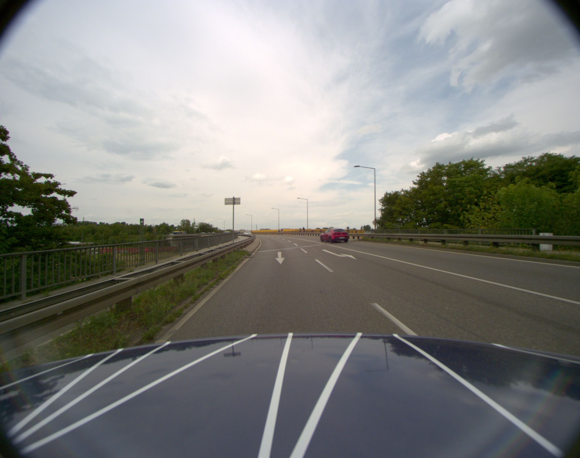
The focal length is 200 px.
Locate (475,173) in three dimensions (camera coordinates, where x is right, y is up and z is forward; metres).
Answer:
(17.50, 5.46, 19.30)

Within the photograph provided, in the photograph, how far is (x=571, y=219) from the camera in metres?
9.13

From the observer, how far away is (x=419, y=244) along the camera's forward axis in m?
12.4

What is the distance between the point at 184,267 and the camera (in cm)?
539

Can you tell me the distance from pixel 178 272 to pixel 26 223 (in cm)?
719

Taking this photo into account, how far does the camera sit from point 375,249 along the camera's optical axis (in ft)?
38.5

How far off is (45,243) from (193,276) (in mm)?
5360

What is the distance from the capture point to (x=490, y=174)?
24.2m

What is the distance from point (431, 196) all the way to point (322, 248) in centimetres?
1420

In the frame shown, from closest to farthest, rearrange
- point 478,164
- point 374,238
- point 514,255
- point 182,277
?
point 182,277
point 514,255
point 374,238
point 478,164

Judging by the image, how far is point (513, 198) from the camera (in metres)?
10.8

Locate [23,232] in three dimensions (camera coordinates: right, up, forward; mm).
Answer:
(-8697, -31, 6616)

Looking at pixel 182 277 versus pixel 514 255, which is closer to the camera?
pixel 182 277

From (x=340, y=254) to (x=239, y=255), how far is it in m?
5.83

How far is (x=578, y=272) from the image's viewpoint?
17.5 feet

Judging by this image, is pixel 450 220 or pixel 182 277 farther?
pixel 450 220

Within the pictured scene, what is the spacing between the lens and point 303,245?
15408mm

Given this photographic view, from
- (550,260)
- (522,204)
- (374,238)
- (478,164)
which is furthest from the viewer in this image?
(478,164)

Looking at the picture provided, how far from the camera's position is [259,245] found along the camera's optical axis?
70.7 feet

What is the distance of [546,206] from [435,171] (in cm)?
1500

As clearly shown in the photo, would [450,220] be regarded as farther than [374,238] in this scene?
Yes

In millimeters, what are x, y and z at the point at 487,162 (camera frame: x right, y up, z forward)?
(21271, 7429, 22059)

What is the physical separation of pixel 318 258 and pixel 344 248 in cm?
422
